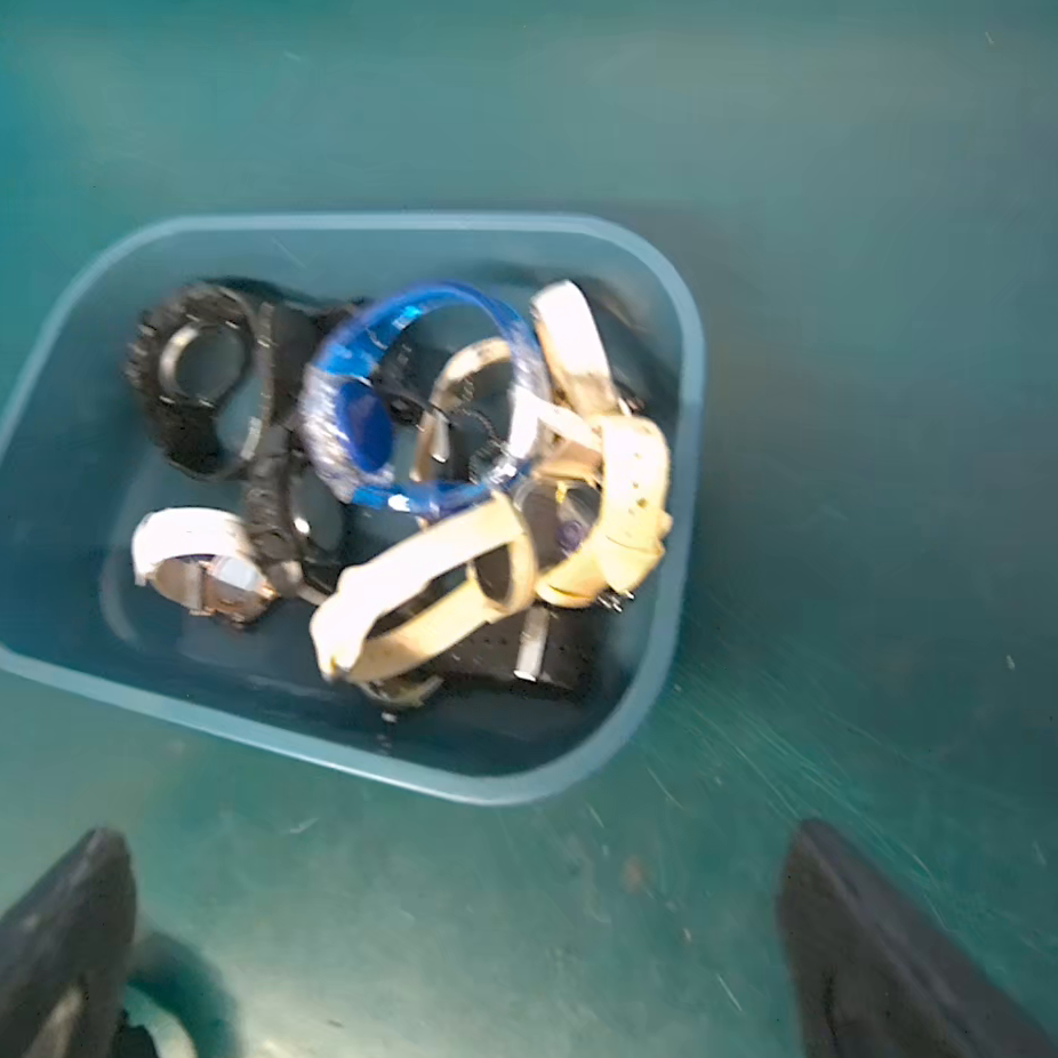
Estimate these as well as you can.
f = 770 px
To keep the watch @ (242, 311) in view, which half of the photo should you cover, the left or right?
right

Is the watch's pixel x-coordinate greater than half the image width?
no

